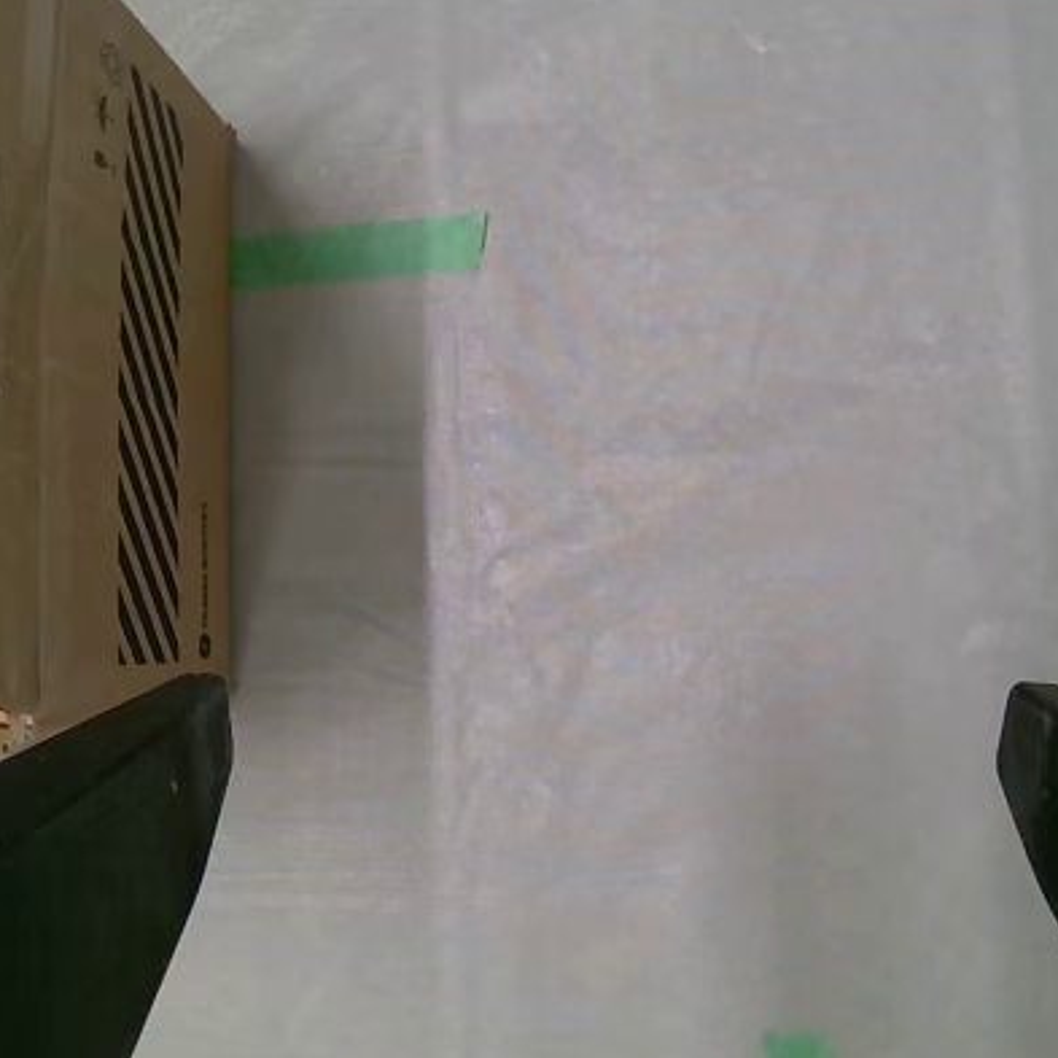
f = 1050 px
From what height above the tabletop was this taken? Approx. 0.328 m
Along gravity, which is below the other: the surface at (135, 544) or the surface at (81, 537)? The surface at (135, 544)
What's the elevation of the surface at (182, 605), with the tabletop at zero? Approx. 0.036 m
